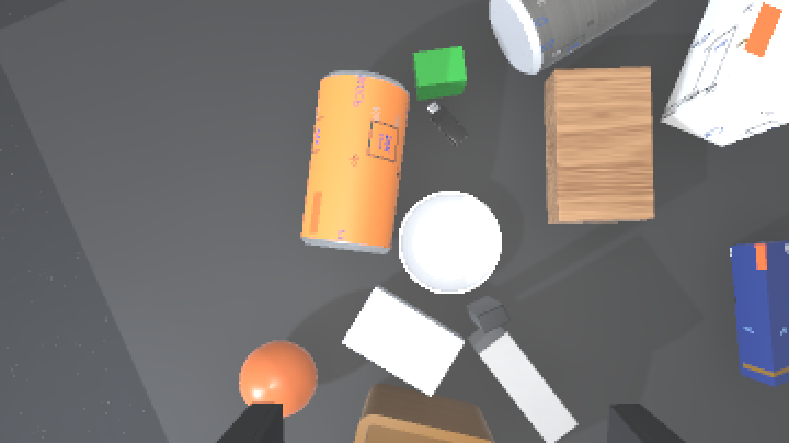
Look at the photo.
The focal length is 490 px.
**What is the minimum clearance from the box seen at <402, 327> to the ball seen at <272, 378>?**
0.027 m

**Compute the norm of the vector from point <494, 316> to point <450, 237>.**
0.091 m

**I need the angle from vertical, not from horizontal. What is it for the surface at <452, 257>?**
90°

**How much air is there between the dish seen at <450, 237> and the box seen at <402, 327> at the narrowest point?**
0.018 m

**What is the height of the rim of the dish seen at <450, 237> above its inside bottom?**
0.010 m

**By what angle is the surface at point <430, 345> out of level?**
0°

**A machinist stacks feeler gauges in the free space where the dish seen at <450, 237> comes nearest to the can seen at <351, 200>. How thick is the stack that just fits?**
0.009 m

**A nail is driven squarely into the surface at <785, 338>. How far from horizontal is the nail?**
59°

